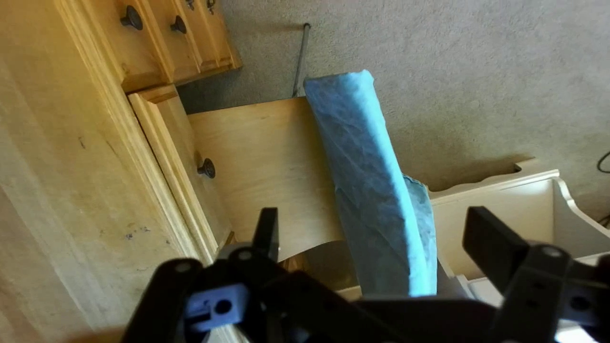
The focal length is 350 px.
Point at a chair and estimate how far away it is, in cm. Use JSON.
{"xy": [267, 162], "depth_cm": 78.6}
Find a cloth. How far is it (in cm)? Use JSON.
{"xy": [364, 157], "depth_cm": 41.3}
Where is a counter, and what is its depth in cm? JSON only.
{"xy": [71, 119], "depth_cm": 39.7}
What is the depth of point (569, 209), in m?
1.035
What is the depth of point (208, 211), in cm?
51.8
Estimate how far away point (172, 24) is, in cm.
61.7
